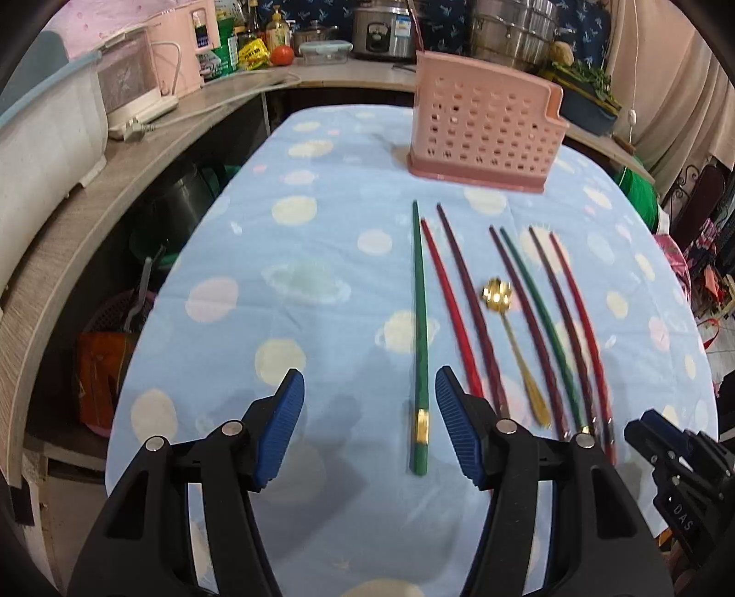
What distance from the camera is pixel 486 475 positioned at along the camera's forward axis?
2.35 inches

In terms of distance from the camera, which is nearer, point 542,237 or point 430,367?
point 430,367

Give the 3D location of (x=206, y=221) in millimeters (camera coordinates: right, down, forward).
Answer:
(-171, -81, 256)

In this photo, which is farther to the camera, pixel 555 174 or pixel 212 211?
pixel 555 174

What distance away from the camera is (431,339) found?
0.19 metres

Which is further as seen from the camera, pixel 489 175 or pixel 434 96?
pixel 489 175

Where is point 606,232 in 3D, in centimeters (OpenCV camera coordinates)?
(32.0, -8.8, 27.2)

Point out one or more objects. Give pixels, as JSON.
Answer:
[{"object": "cluttered kitchen counter", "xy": [138, 152]}]

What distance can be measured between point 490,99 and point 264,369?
0.31 meters

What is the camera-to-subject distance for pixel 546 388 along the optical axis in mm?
168

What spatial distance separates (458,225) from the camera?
257 millimetres

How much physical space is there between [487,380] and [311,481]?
129 mm

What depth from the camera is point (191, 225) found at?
0.46 metres

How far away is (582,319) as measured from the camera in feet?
0.66

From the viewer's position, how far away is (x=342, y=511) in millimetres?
127

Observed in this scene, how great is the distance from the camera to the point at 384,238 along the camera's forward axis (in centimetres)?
24.3

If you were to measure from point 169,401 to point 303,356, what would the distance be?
10.7cm

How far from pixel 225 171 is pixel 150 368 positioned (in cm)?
54.4
